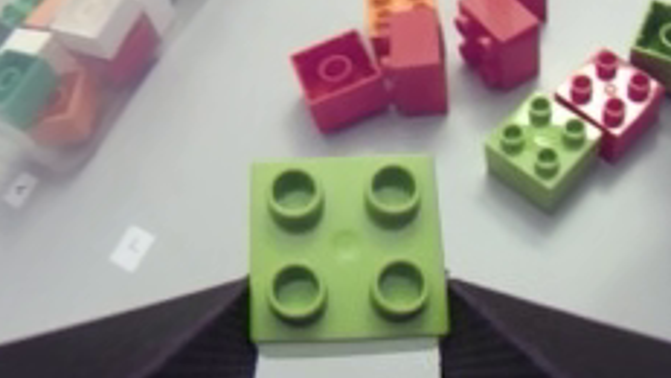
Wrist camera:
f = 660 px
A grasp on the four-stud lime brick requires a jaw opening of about 3 centimetres.
